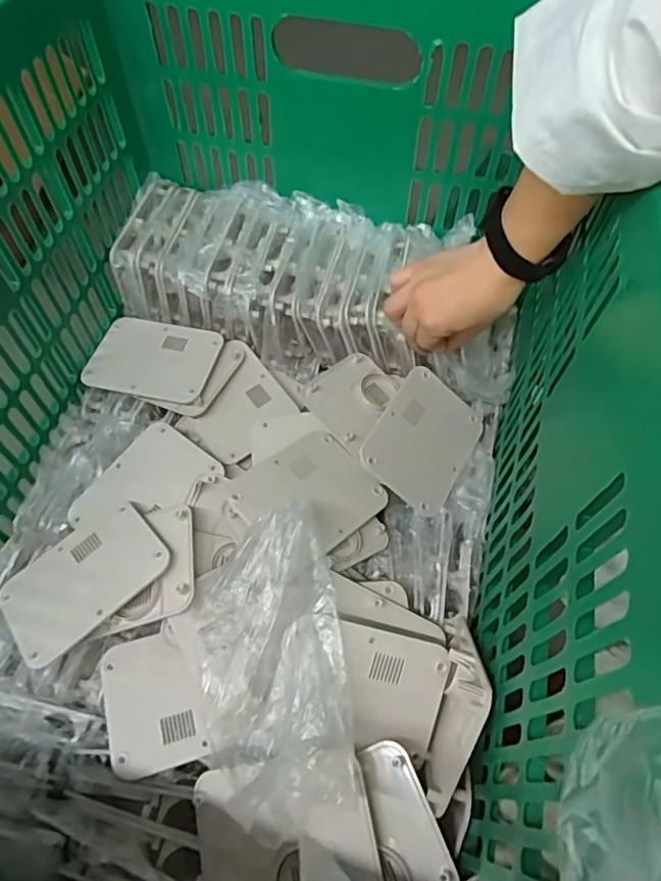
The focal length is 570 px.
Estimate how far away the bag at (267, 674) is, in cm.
40.8
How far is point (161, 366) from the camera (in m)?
0.58
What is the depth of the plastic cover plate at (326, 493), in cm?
49.1
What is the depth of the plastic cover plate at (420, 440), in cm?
54.3
